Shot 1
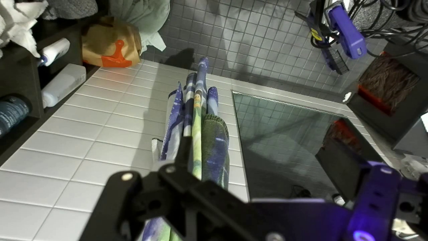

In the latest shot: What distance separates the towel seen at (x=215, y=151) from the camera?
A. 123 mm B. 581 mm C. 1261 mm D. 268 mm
B
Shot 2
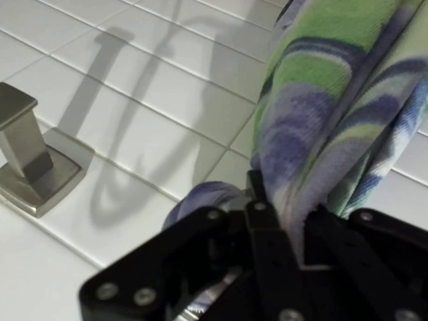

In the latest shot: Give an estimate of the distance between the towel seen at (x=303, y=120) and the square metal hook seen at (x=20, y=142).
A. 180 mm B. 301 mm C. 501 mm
A
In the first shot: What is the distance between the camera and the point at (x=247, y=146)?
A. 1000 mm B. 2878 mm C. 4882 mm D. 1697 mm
D
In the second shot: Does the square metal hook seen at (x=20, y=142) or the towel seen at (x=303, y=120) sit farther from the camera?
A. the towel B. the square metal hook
B
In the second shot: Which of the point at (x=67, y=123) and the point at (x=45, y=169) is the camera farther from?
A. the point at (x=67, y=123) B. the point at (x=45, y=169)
A
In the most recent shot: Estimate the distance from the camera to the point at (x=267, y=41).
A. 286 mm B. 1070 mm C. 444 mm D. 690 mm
C
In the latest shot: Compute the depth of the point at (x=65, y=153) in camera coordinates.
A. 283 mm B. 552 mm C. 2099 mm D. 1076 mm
A
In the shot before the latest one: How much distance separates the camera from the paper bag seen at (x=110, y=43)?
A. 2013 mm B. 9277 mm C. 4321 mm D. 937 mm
D
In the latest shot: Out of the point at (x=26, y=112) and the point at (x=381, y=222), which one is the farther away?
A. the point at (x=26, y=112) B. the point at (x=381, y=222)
A
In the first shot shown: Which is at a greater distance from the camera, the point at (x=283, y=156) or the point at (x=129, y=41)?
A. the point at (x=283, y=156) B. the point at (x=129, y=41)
A
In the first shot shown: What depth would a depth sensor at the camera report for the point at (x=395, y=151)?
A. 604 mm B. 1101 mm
B
